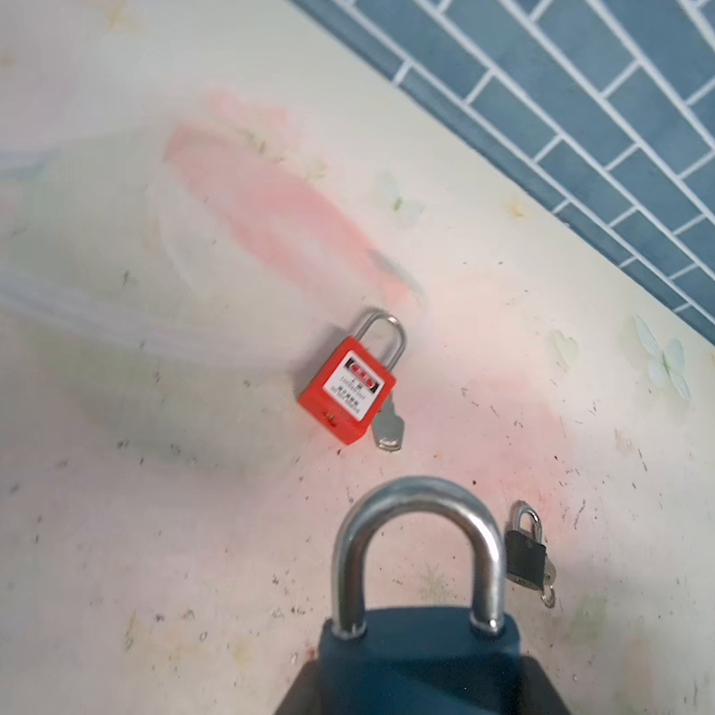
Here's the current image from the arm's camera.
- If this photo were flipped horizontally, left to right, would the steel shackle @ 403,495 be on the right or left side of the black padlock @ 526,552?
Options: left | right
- right
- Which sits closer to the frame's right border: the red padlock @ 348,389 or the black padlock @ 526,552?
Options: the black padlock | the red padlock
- the black padlock
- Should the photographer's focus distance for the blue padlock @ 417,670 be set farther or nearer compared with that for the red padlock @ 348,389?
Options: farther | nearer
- nearer
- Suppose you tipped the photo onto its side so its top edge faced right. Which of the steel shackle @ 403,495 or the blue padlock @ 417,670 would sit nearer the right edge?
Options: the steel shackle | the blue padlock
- the steel shackle
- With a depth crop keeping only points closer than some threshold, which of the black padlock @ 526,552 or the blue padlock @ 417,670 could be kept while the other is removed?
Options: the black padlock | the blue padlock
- the blue padlock
